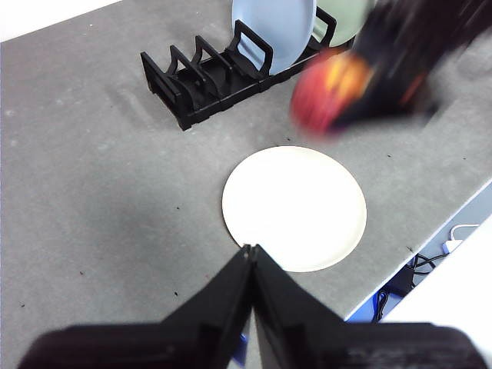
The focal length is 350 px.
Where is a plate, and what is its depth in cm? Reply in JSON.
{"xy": [295, 207], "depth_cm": 50.2}
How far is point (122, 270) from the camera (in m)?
0.452
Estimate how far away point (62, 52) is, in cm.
67.6
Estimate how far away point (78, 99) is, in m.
0.611
